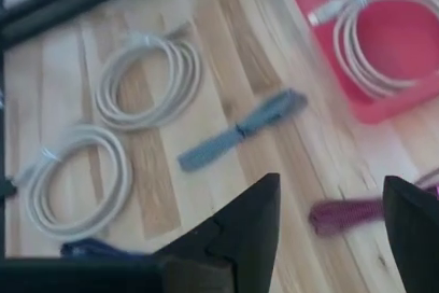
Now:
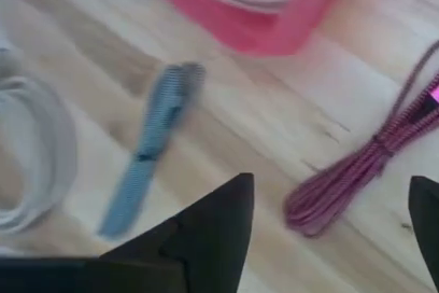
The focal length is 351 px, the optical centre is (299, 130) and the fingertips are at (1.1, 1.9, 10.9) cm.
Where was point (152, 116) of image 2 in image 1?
[261, 111]
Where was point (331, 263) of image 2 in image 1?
[321, 258]
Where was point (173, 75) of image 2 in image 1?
[288, 97]
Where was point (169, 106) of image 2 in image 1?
[275, 112]
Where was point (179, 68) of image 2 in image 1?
[294, 94]
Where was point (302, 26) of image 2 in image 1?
[385, 113]
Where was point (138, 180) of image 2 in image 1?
[225, 141]
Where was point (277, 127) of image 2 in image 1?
[333, 159]
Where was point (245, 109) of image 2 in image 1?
[320, 138]
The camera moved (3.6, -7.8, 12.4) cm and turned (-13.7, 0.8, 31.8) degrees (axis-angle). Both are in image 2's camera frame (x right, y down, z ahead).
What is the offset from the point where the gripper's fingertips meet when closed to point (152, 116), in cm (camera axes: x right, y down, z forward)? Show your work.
In image 1: (261, 111)
Lens distortion: small
Without the rotation = (261, 111) rotated by (13.7, -0.8, -31.8) degrees = (227, 54)
Disparity in x = 227 - 152 = 75 px
Pixels from centre = 227 - 299 = -72 px
Depth = (focal length · move right - pixels from centre · move ahead) / disparity = (351 · 3.6 - (-72) · 12.4) / 75 = (1263.6 - (-892.8)) / 75 = 2156.4 / 75 = 28.8 cm
Right of the camera = (x - centre x) · depth / focal length = (152 - 299) · 28.8 / 351 = -12.1 cm
Down from the camera = (y - centre y) · depth / focal length = (116 - 130) · 28.8 / 351 = -1.1 cm
From the fingertips = (right, down, depth) - fingertips = (-12.1, -1.1, 28.8) - (1.1, 1.9, 10.9) = (-13.2, -3.0, 17.9) cm
Is that point where the fingertips would close? no
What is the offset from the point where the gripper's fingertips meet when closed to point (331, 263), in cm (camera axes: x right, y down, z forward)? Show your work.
In image 1: (321, 258)
Lens distortion: small
Without the rotation = (321, 258) rotated by (13.7, -0.8, -31.8) degrees = (354, 145)
Disparity in y = 145 - 263 = -118 px
Pixels from centre = 145 - 130 = 15 px
Depth = (focal length · move down - pixels from centre · move ahead) / disparity = (351 · (-7.8) - 15 · 12.4) / (-118) = (-2737.8 - 186) / (-118) = -2923.8 / (-118) = 24.8 cm
Right of the camera = (x - centre x) · depth / focal length = (331 - 299) · 24.8 / 351 = 2.3 cm
Down from the camera = (y - centre y) · depth / focal length = (263 - 130) · 24.8 / 351 = 9.4 cm
From the fingertips = (right, down, depth) - fingertips = (2.3, 9.4, 24.8) - (1.1, 1.9, 10.9) = (1.2, 7.5, 13.9) cm
Is that point where the fingertips would close? no
